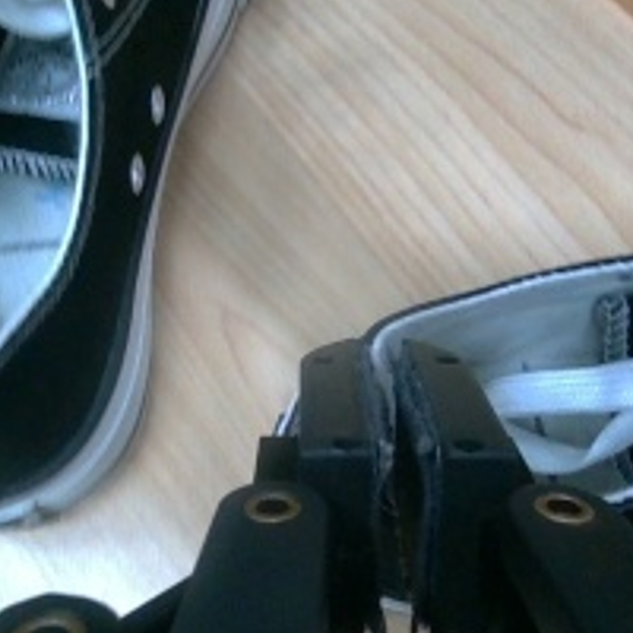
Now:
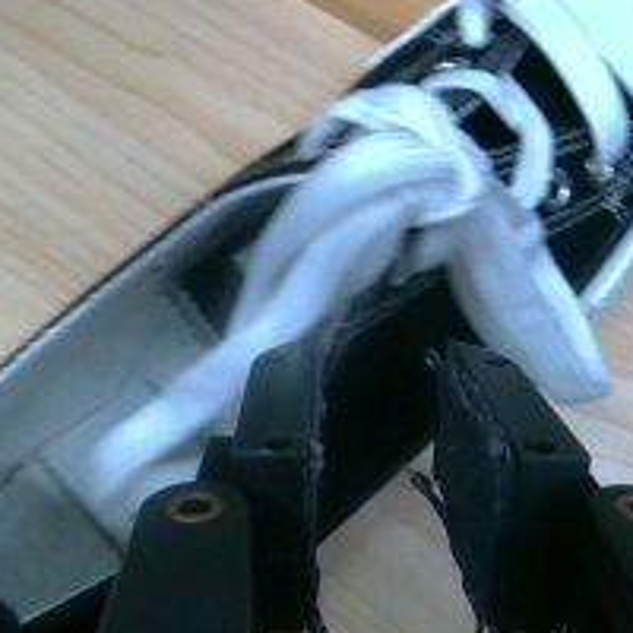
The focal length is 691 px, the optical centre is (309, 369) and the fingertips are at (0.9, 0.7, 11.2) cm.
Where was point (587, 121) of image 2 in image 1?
out of view
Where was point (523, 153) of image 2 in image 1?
out of view
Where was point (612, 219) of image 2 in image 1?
out of view
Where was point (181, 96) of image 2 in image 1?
[596, 175]
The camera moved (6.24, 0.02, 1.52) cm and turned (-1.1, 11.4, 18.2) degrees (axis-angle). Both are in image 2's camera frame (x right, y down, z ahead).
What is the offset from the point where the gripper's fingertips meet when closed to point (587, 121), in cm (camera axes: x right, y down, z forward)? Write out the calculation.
In image 1: out of view, so can't triangulate
Estimated depth ≈ 17.1 cm
Right of the camera = (x - centre x) * depth / focal length = (587 - 309) * 17.1 / 691 = 6.9 cm
Down from the camera = (y - centre y) * depth / focal length = (121 - 369) * 17.1 / 691 = -6.1 cm
Offset = (right, down, depth) - fingertips = (6.9, -6.1, 17.1) - (0.9, 0.7, 11.2) = (6.0, -6.8, 5.9) cm
If I closed now, would that point be between the fingertips? no
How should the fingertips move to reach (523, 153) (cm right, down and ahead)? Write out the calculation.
In image 1: out of view, so can't triangulate
Estimated depth ≈ 16.4 cm
Right of the camera = (x - centre x) * depth / focal length = (523 - 309) * 16.4 / 691 = 5.1 cm
Down from the camera = (y - centre y) * depth / focal length = (153 - 369) * 16.4 / 691 = -5.1 cm
Offset = (right, down, depth) - fingertips = (5.1, -5.1, 16.4) - (0.9, 0.7, 11.2) = (4.2, -5.8, 5.2) cm
If I closed now, would that point be between the fingertips? no
